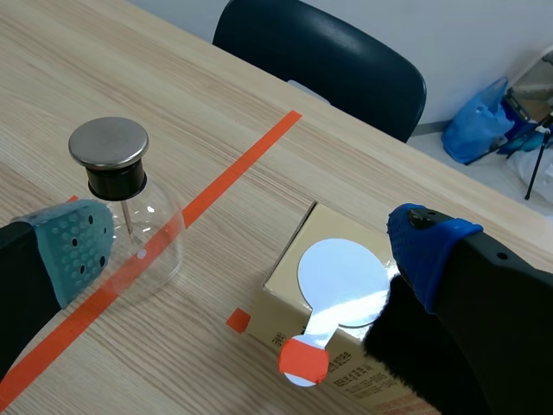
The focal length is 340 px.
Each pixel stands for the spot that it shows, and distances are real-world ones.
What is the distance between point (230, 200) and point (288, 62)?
36.0cm

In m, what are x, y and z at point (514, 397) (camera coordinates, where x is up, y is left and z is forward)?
(-0.038, -0.047, 0.067)

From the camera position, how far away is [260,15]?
633 mm

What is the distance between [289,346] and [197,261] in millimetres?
169

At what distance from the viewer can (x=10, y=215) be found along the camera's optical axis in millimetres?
341

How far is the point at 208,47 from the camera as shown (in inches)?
24.23

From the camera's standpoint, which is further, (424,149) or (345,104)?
(424,149)

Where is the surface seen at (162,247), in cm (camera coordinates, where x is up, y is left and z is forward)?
(-3.5, 10.0, 28.3)

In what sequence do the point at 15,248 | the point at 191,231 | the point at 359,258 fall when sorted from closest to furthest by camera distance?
the point at 15,248 → the point at 359,258 → the point at 191,231

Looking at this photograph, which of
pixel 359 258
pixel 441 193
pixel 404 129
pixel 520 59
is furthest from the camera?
pixel 520 59

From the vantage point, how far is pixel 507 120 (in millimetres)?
1680

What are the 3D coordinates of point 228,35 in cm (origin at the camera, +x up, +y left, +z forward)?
(33.7, 10.5, 66.3)

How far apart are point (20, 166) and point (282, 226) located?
30.7 centimetres

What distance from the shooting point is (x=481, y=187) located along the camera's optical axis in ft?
1.698

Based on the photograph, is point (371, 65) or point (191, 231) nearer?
point (191, 231)

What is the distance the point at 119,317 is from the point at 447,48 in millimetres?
1583

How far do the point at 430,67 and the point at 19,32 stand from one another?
1453 mm

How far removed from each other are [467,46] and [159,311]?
5.377 feet

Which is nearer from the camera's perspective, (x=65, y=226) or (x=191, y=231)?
(x=65, y=226)

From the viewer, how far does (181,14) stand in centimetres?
95.5

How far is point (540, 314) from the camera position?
0.061m

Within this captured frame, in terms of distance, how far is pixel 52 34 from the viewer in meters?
0.547

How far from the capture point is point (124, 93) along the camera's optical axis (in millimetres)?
490
